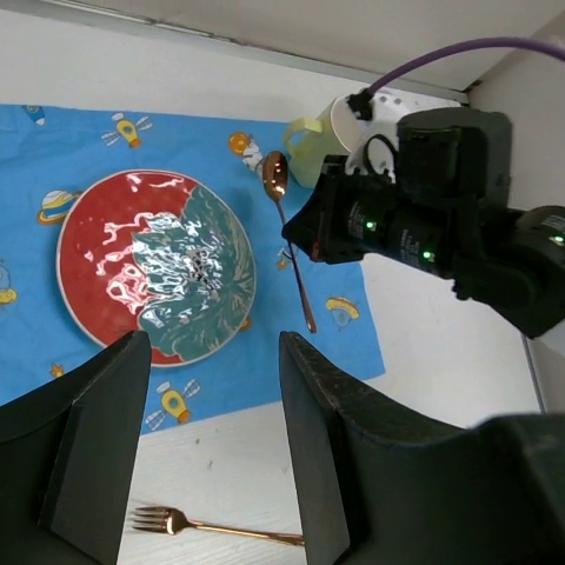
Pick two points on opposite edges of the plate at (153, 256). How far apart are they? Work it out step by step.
Real size ≈ 21.4 cm
Opposite edges: (62, 229), (251, 302)
Size in pixels = √((251 - 62)² + (302 - 229)²) = 203 px
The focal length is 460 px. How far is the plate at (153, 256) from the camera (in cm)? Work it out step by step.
Distance from the camera = focal length × real size / size in pixels = 460 × 21.4 / 203 = 48.5 cm
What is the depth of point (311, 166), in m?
0.58
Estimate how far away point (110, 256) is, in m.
0.47
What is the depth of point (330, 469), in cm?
7.7
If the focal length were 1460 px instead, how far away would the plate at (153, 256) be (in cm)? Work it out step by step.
Distance from the camera = focal length × real size / size in pixels = 1460 × 21.4 / 203 = 153.9 cm
